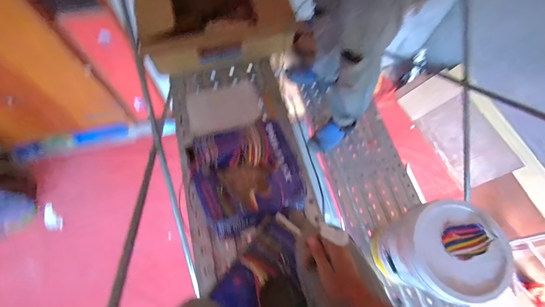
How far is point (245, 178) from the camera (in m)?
0.73
